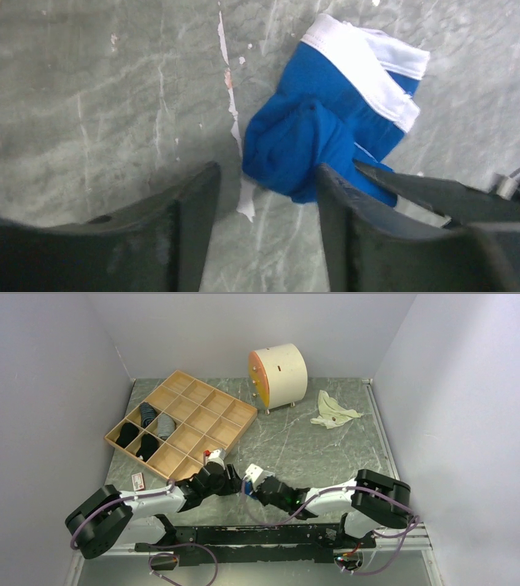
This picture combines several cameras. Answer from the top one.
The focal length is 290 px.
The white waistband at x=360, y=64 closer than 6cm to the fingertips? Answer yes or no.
no
